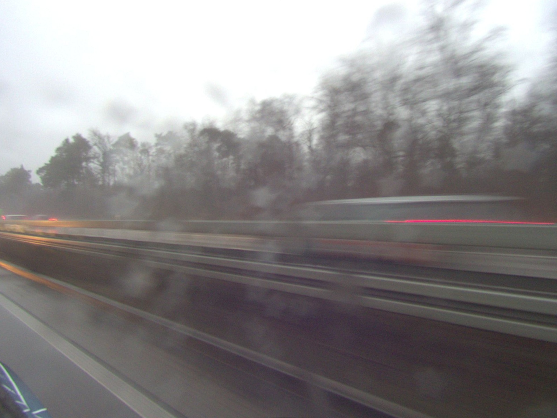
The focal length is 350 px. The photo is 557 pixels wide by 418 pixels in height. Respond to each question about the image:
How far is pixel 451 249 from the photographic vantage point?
9.96ft

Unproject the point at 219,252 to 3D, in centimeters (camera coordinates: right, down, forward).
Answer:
(-220, 158, 1301)

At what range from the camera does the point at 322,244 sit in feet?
13.0

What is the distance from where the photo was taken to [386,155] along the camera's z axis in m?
31.3

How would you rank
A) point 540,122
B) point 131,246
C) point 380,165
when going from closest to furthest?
point 131,246 → point 540,122 → point 380,165

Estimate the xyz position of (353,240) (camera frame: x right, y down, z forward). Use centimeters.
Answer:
(81, 33, 369)

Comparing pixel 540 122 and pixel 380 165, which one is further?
pixel 380 165

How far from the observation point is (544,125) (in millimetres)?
24275

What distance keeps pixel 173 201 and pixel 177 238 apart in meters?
56.5

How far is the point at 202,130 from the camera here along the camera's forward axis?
2.24 metres

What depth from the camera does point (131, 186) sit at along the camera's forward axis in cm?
7156

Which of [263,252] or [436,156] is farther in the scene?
[436,156]

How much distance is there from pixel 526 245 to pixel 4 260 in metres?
13.6

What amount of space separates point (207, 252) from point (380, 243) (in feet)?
34.4

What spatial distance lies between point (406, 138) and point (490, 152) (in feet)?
24.2

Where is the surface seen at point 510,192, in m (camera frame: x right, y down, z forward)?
(3.73, -0.26, 5.49)

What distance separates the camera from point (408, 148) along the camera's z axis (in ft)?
91.5

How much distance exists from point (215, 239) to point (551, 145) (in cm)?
2825

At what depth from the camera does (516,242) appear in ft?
8.89

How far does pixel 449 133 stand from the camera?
29188 millimetres

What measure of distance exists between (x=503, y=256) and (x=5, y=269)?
12373 mm

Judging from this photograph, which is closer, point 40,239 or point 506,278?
point 506,278

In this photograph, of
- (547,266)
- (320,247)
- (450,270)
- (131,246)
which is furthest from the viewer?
(131,246)
